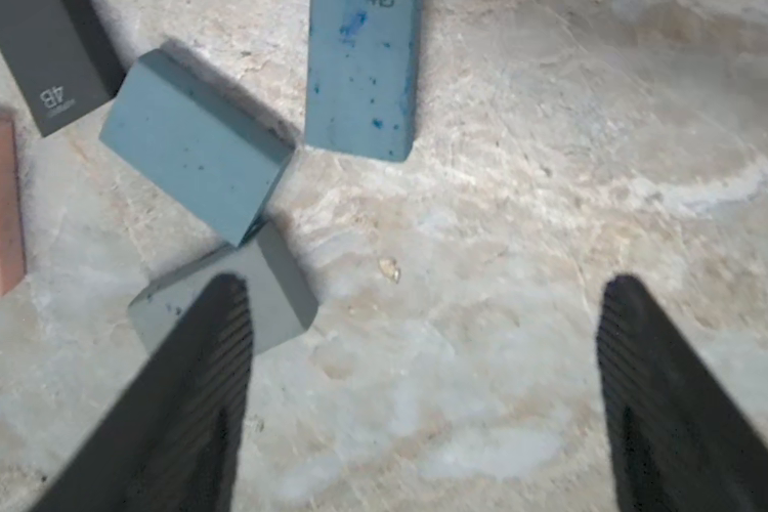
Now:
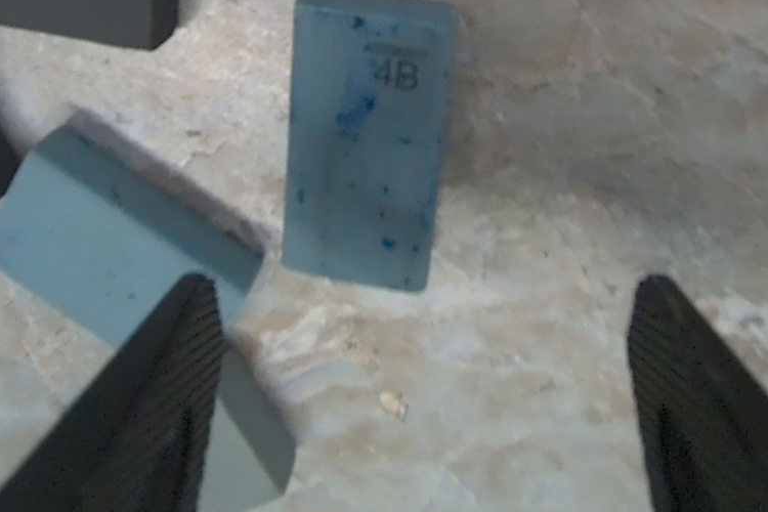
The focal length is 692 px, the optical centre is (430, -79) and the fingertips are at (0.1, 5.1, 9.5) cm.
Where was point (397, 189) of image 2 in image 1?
[383, 84]
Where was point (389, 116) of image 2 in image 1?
[376, 26]
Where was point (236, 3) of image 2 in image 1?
out of view
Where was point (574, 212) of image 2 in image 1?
[516, 109]
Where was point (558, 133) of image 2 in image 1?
[501, 48]
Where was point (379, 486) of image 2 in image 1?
[380, 340]
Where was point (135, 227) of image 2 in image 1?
[204, 114]
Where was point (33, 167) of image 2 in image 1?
[136, 73]
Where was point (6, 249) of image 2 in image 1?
[117, 134]
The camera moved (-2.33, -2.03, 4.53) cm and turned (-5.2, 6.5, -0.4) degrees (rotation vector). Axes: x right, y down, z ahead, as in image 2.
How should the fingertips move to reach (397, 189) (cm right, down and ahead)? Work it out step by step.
Match in image 1: (383, 84)
Lens distortion: small
With the camera's turn undone = (383, 84) rotated by (5.2, -6.5, 0.4) degrees = (304, 20)
Shift in y = 20 − 189 = -169 px
Pixels from centre = 20 − (-79) = 99 px
Depth = (focal length × move down − pixels from centre × move ahead) ÷ shift = (692 × (-2.03) − 99 × 4.53) ÷ (-169) = (-1404.76 − 448.47) ÷ (-169) = -1853.23 ÷ (-169) = 11.0 cm
Right of the camera ≈ -0.5 cm
Down from the camera ≈ 3.9 cm
From the fingertips = (right, down, depth) − fingertips = (-0.5, 3.9, 11.0) − (0.1, 5.1, 9.5) = (-0.6, -1.2, 1.5) cm
Would the fingertips close on that exact spot? no
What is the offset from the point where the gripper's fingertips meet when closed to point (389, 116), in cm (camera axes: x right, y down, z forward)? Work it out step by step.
Match in image 1: (376, 26)
Lens distortion: small
With the camera's turn undone = (376, 26) rotated by (5.2, -6.5, 0.4) degrees = (296, -37)
Shift in y = -37 − 116 = -153 px
Pixels from centre = -37 − (-79) = 42 px
Depth = (focal length × move down − pixels from centre × move ahead) ÷ shift = (692 × (-2.03) − 42 × 4.53) ÷ (-153) = (-1404.76 − 190.26) ÷ (-153) = -1595.02 ÷ (-153) = 10.4 cm
Right of the camera ≈ -0.6 cm
Down from the camera ≈ 2.7 cm
From the fingertips = (right, down, depth) − fingertips = (-0.6, 2.7, 10.4) − (0.1, 5.1, 9.5) = (-0.7, -2.4, 0.9) cm
Would the fingertips close on that exact spot? no
